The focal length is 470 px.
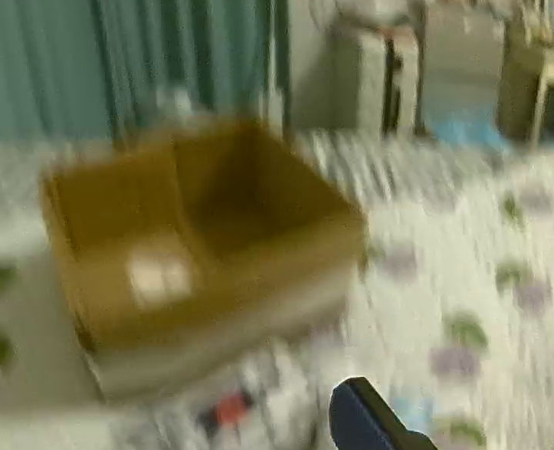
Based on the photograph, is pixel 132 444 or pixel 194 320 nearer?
pixel 132 444

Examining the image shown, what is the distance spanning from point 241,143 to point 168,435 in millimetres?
308

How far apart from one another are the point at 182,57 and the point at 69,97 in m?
0.656

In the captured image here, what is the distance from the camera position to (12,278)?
39.6 centimetres

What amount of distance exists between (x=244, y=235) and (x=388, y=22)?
160.6 cm

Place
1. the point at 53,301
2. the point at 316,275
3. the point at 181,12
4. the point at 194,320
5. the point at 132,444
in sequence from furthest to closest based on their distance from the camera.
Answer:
1. the point at 181,12
2. the point at 53,301
3. the point at 316,275
4. the point at 194,320
5. the point at 132,444

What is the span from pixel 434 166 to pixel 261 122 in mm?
262

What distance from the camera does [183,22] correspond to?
6.747 ft

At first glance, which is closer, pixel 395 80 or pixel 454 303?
pixel 454 303

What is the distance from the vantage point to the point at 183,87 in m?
2.210

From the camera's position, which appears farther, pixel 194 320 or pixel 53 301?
pixel 53 301

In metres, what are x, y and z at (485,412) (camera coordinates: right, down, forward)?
(0.169, 0.136, 0.320)

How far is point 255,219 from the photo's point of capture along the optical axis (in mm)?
487

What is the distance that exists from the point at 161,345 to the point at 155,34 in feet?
6.879

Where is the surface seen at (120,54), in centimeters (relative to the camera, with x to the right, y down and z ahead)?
(-70.7, -83.0, 207.4)

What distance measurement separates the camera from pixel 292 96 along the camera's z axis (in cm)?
223.6

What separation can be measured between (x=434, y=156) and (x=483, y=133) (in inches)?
47.07

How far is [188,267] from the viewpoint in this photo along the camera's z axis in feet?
1.413

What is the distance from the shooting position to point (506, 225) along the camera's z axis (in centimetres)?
46.5

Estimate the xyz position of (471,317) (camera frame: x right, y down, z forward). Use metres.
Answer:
(0.178, 0.077, 0.393)

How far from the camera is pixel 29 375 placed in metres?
0.320

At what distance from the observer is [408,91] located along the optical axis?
182.9 cm

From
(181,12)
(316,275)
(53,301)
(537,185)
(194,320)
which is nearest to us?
(194,320)
